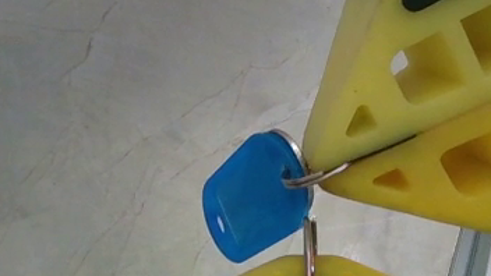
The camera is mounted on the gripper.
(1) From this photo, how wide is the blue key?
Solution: 2.1cm
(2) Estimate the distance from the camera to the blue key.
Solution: 10.3cm
